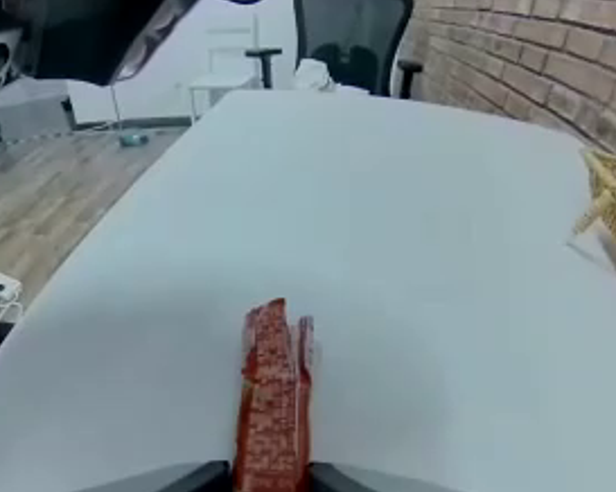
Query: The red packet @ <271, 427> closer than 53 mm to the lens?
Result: Nope
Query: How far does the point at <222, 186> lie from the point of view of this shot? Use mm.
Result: 265 mm.
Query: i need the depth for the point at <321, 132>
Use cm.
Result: That's 38.1 cm.
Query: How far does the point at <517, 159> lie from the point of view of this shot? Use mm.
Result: Close to 381 mm.
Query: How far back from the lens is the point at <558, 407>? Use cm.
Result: 13.0 cm, roughly.
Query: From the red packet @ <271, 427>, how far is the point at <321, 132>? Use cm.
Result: About 33.8 cm.
